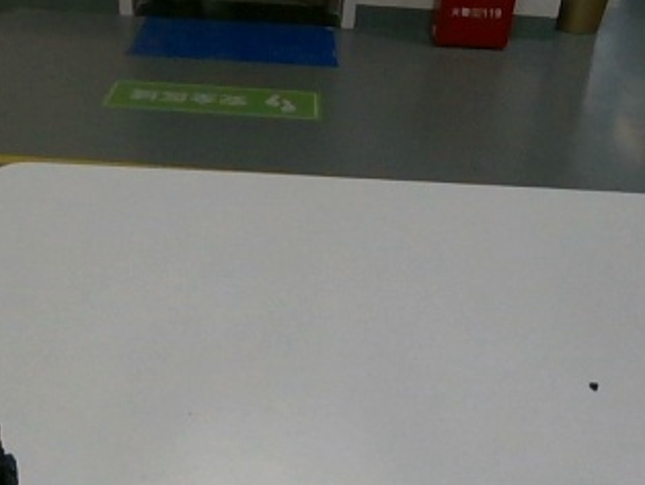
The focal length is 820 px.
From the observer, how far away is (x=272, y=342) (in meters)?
0.508

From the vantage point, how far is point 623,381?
50.5 cm

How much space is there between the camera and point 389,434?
437 mm

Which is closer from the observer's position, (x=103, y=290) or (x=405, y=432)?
(x=405, y=432)

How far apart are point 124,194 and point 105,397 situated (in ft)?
0.884

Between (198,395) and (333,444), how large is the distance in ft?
0.274

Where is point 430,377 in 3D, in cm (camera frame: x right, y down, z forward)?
(6.4, 8.0, 49.0)

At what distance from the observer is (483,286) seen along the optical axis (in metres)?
0.592

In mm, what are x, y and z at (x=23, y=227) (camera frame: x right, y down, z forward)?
(-230, -12, 617)

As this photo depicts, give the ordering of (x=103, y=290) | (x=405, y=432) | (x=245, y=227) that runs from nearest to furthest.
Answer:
1. (x=405, y=432)
2. (x=103, y=290)
3. (x=245, y=227)

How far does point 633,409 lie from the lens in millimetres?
480

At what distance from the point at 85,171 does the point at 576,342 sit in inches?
16.99

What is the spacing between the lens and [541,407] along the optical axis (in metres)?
0.473

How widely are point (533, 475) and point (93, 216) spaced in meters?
0.388

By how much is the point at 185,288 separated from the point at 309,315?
8.8cm

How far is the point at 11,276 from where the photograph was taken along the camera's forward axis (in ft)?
1.818

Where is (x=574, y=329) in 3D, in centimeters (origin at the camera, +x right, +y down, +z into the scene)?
(16.6, 5.8, 55.3)

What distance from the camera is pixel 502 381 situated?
1.616 ft

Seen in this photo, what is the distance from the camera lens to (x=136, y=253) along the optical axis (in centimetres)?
59.5

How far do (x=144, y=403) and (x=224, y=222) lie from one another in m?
0.228

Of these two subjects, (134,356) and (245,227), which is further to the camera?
(245,227)

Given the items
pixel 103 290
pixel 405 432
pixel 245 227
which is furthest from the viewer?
pixel 245 227
